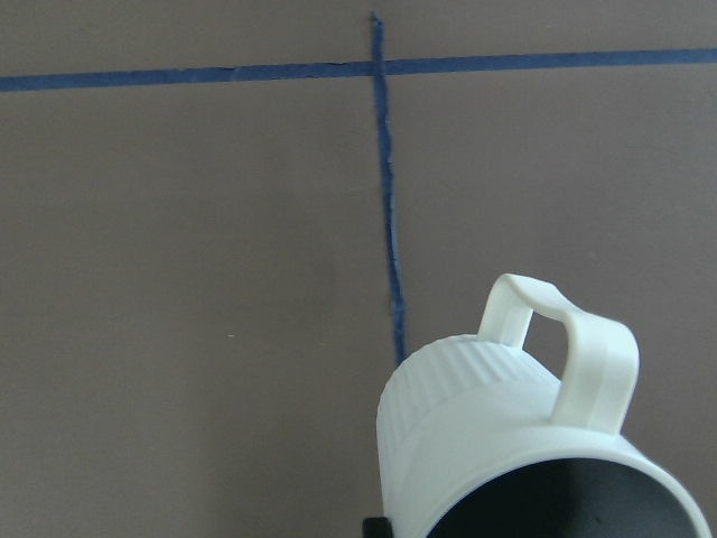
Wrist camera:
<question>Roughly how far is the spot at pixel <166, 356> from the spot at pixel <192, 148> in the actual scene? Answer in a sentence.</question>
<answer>That's roughly 14.1 centimeters.</answer>
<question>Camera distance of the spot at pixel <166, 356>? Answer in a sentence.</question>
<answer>The camera is 35.0 centimeters from the spot at pixel <166, 356>.</answer>
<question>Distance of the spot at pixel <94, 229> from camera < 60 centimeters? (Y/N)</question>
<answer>Y</answer>
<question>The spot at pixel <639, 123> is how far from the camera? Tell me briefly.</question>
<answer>Somewhere near 36.3 centimeters.</answer>
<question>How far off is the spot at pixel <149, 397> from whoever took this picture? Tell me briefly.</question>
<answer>About 35.0 centimeters from the camera.</answer>
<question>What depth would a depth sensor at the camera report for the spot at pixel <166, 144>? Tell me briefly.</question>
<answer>Around 34.7 centimeters.</answer>
